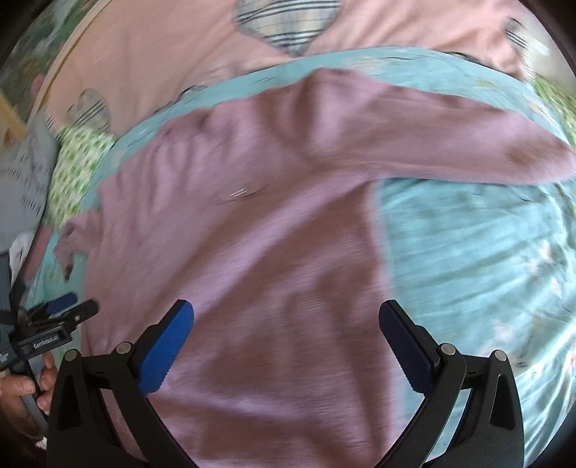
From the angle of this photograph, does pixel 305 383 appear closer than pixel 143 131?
Yes

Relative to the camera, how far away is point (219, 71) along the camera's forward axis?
347 millimetres

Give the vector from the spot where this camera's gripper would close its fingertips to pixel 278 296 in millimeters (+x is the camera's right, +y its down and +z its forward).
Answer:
(-8, 11, 51)

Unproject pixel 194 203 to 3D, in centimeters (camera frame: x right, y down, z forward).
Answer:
(-11.6, -4.5, 26.3)

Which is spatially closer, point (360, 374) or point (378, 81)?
point (360, 374)

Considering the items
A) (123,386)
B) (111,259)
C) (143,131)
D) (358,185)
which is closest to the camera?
(123,386)

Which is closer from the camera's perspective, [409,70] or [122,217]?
[409,70]

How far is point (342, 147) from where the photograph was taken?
0.21 metres

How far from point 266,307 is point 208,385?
3.79 inches

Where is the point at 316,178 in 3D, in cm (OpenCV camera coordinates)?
(2.8, -5.8, 20.2)

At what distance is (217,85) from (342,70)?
26.2 centimetres

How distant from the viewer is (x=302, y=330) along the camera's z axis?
0.524ft

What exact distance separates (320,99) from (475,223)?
222 mm

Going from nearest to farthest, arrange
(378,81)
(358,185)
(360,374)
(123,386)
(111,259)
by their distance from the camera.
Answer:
(123,386) < (360,374) < (358,185) < (378,81) < (111,259)

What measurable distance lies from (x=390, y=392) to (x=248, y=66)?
52.5cm

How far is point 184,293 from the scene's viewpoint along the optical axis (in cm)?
20.9

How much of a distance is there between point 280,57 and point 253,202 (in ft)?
1.10

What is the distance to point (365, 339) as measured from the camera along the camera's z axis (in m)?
0.13

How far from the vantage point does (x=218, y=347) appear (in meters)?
0.18

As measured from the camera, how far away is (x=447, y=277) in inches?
5.45

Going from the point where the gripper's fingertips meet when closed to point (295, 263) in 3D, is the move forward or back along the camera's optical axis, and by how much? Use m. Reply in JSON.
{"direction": "forward", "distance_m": 0.058}

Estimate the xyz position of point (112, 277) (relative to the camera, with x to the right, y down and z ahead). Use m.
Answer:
(-0.273, 0.059, 0.267)

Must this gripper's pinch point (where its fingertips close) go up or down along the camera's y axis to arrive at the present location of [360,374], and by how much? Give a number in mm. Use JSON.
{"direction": "down", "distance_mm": 55}

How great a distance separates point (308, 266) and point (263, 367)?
0.09m

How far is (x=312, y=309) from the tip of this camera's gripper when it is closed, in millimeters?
43

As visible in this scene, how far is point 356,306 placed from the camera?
14.8cm

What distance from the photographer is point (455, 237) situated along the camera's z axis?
0.489 feet
